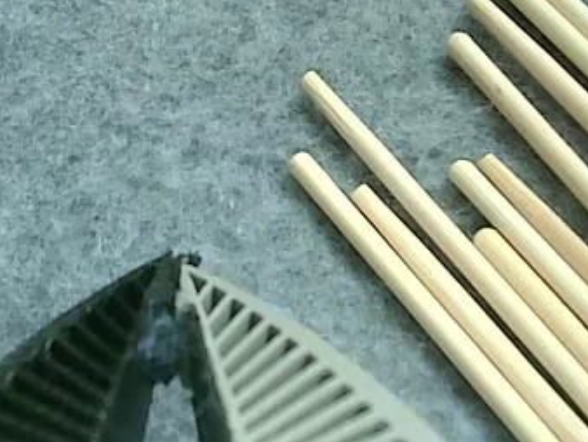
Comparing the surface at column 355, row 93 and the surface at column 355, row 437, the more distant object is the surface at column 355, row 93.
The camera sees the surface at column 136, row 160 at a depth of 6.7 inches.
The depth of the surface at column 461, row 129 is 6.9 inches.
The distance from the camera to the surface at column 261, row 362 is 4.1 inches.
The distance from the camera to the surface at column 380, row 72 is 7.0 inches.
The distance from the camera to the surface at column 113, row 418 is 3.7 inches.
